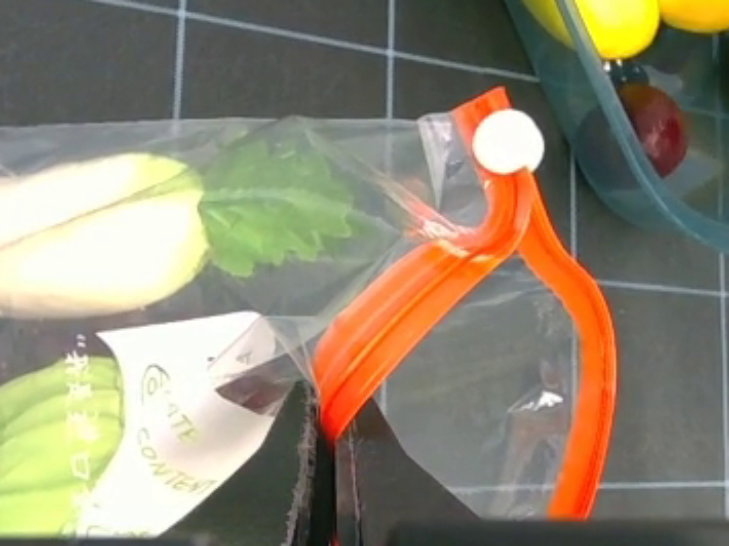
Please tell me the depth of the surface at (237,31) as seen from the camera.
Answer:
15.0 inches
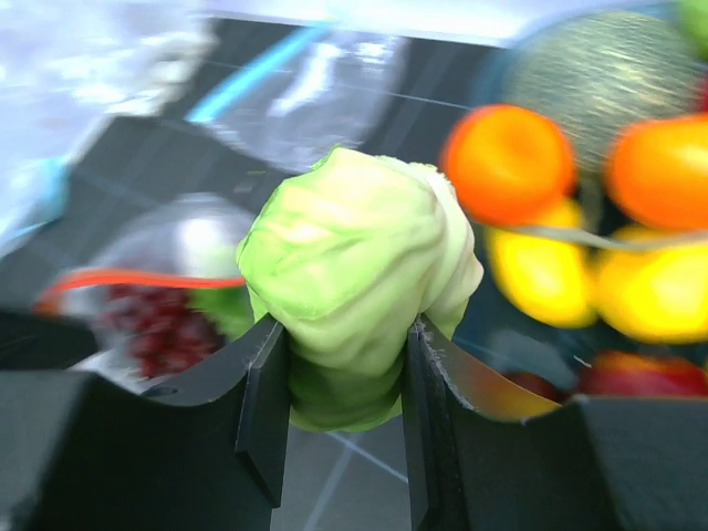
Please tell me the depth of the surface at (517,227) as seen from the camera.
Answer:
11.2 inches
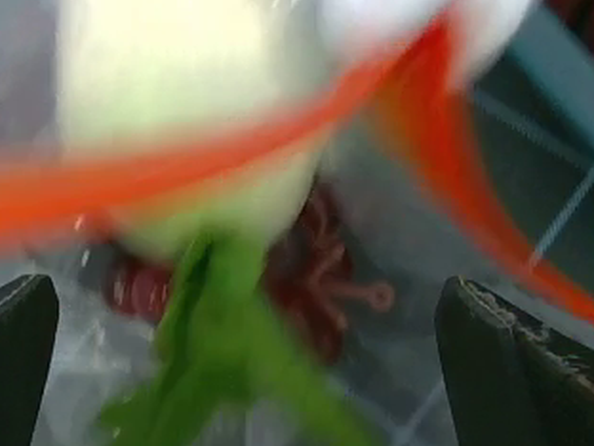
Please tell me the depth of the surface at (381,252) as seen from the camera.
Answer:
9.9 inches
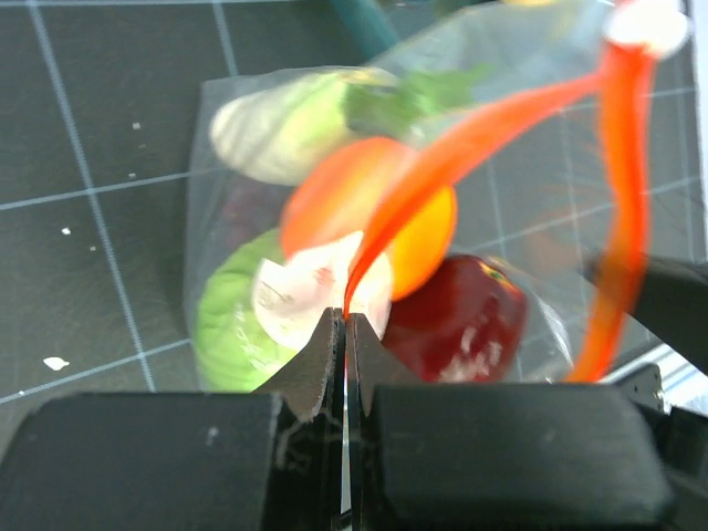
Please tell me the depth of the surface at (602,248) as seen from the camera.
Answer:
18.7 inches
